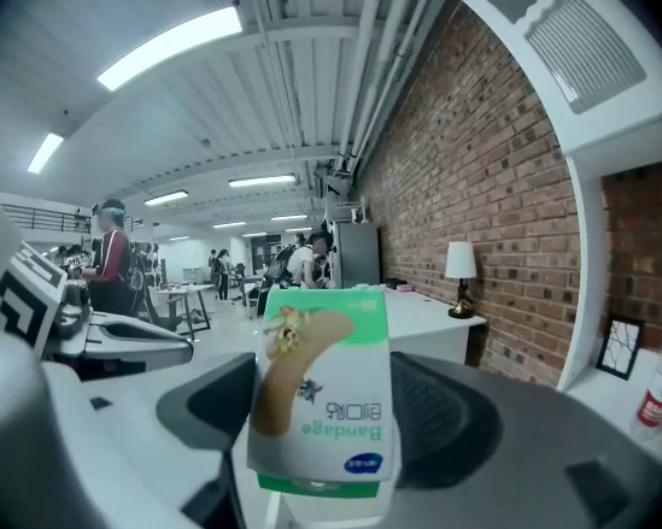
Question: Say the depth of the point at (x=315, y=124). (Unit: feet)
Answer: 7.2 ft

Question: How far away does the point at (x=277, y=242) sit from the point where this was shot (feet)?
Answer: 13.1 ft

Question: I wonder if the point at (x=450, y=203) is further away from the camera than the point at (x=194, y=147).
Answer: no

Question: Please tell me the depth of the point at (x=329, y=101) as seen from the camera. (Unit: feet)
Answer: 5.8 ft

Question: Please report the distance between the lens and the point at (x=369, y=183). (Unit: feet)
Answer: 8.7 ft

